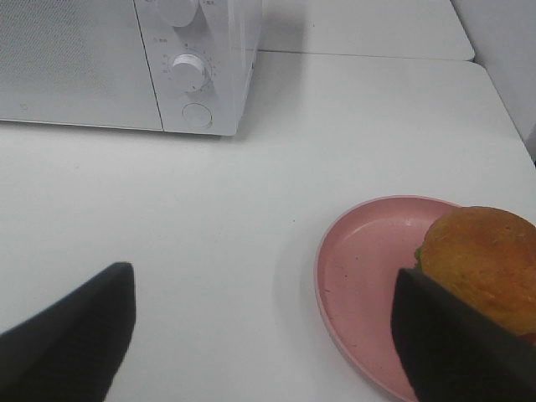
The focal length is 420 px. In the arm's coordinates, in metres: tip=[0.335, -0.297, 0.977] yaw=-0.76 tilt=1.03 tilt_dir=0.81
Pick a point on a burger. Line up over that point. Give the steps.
Burger: pixel (490, 260)
Where the gripper would land: below the picture
Offset right in the picture ≈ 0.159 m
Offset up in the picture ≈ 0.091 m
Picture right, in the arm's axes = (cos(yaw), sin(yaw)) = (cos(-0.76), sin(-0.76)) = (0.725, -0.689)
Picture up, in the arm's axes = (-sin(yaw), cos(yaw)) = (0.689, 0.725)
Move = offset right × picture right + offset up × picture up = 0.159 × (0.725, -0.689) + 0.091 × (0.689, 0.725) = (0.178, -0.044) m
New position = tip + move = (0.335, -0.297) + (0.178, -0.044) = (0.513, -0.341) m
Length of the move = √(0.178² + (-0.044)²) = 0.183 m
Lined up already (within 0.02 m)? 0.183 ≥ 0.02, so no
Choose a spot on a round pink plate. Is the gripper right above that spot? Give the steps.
Round pink plate: pixel (368, 268)
Where the gripper would land: below the picture
Offset right in the picture ≈ 0.102 m
Offset up in the picture ≈ 0.136 m
Picture right, in the arm's axes = (cos(yaw), sin(yaw)) = (cos(-0.76), sin(-0.76)) = (0.725, -0.689)
Picture up, in the arm's axes = (-sin(yaw), cos(yaw)) = (0.689, 0.725)
Move = offset right × picture right + offset up × picture up = 0.102 × (0.725, -0.689) + 0.136 × (0.689, 0.725) = (0.168, 0.028) m
New position = tip + move = (0.335, -0.297) + (0.168, 0.028) = (0.503, -0.269) m
Length of the move = √(0.168² + 0.028²) = 0.170 m
Lined up (within 0.02 m)? 0.170 ≥ 0.02, so no
